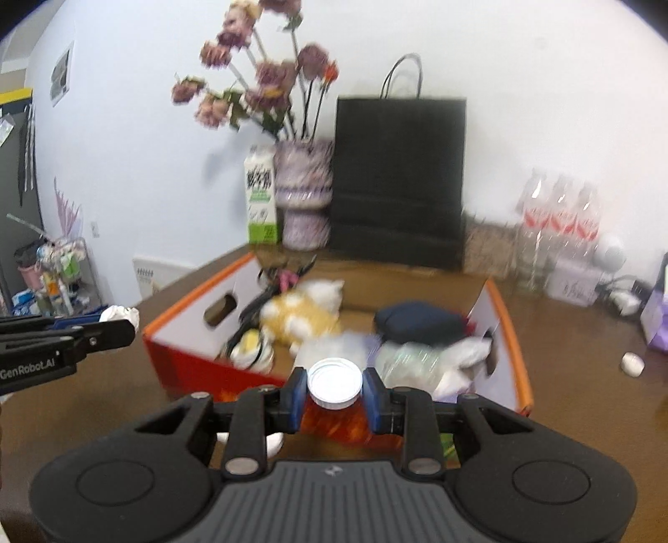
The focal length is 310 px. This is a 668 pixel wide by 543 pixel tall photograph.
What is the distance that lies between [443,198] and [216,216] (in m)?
0.666

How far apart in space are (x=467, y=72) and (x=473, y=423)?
2.228 feet

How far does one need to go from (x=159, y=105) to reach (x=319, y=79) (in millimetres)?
703

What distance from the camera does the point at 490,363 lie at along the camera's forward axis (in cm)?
26.8

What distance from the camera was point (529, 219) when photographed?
0.496 metres

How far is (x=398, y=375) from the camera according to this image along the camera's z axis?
24.1 centimetres

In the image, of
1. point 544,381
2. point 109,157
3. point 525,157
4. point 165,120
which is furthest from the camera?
point 109,157

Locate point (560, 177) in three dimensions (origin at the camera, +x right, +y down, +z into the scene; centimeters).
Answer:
(45.6, -25.2, 47.1)

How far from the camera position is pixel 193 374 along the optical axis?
24.3 centimetres

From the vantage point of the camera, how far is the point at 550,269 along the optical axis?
46.6cm

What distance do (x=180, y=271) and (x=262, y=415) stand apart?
1.113 m

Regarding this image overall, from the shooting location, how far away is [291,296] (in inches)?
13.61

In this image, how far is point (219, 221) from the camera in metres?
0.877

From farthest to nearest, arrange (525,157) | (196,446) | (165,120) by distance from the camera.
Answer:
(165,120), (525,157), (196,446)

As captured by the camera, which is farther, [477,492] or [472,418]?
[472,418]

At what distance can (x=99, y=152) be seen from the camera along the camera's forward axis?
0.987 m

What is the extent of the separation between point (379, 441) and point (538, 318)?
1.155 feet

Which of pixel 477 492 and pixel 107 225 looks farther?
pixel 107 225

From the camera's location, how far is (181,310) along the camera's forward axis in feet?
0.977

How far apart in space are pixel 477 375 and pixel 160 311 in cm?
44.8

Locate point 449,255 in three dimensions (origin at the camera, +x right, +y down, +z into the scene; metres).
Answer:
(0.211, -0.086, 0.543)

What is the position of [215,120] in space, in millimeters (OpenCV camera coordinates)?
(-235, -354, 501)

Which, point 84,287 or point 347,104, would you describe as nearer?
point 347,104
